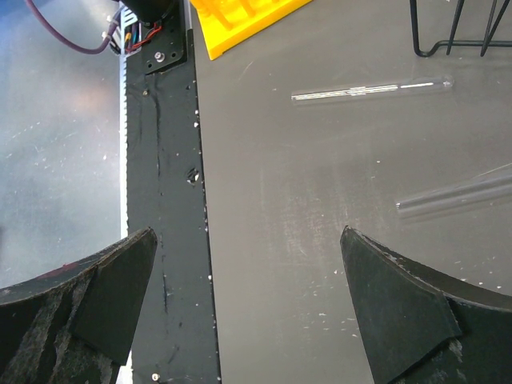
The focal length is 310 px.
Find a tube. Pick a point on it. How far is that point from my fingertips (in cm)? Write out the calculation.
Where the fingertips would meet: at (248, 237), depth ≈ 14.9 cm
Tube: at (420, 86), depth ≈ 29.2 cm
Forward = object depth − fingertip depth = 29.2 − 14.9 = 14.3 cm
Right of the fingertips ≈ 15.8 cm
Down from the fingertips ≈ -12.2 cm
Total distance = √(forward² + right² + down²) = √(14.3² + 15.8² + (-12.2)²) = 24.6 cm
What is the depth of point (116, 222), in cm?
41.1
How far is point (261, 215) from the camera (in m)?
0.334
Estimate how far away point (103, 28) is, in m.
0.501
